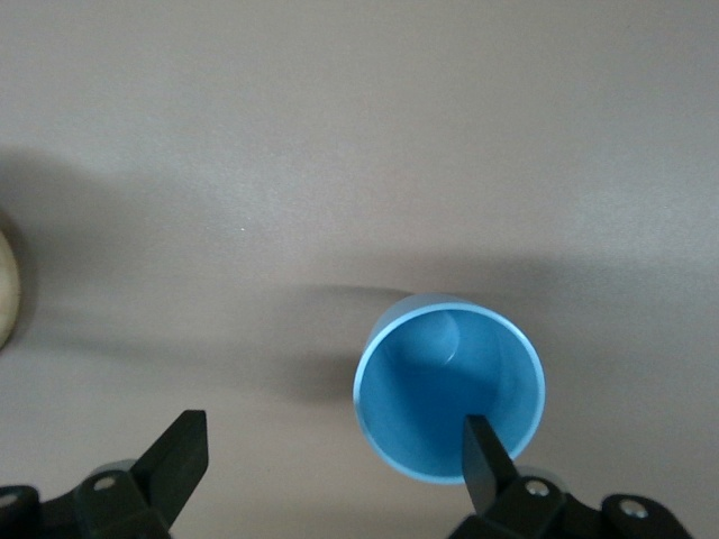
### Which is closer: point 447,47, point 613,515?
point 613,515

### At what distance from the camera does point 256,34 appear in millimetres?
271 mm

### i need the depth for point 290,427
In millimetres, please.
295 mm

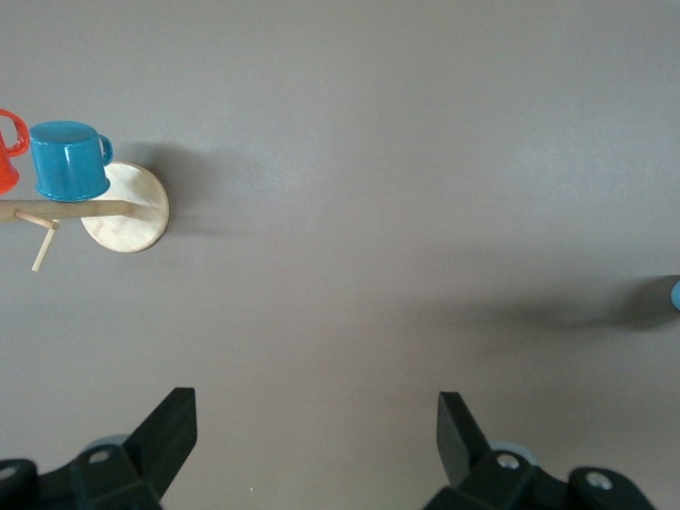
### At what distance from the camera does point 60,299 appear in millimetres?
632 mm

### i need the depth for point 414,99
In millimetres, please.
571 mm

